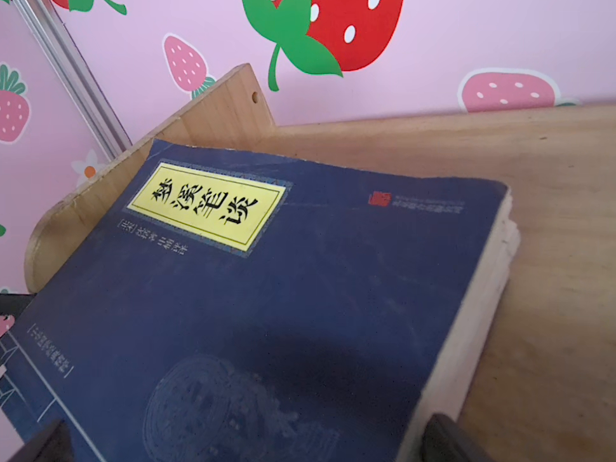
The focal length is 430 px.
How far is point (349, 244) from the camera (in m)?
0.14
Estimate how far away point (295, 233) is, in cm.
15.1
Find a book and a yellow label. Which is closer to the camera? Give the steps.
Book: pixel (252, 334), depth ≈ 13.4 cm
Yellow label: pixel (210, 204), depth ≈ 18.5 cm
Compare the depths: 13.4 < 18.5
Answer: book
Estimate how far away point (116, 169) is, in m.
0.25
